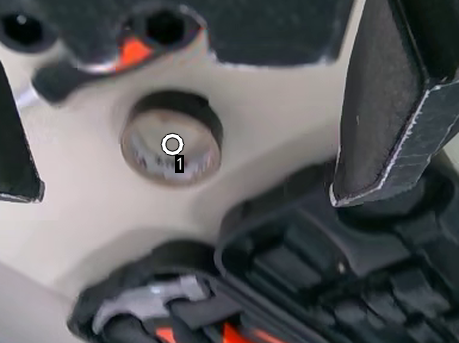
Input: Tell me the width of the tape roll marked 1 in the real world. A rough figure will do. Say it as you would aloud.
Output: two inches
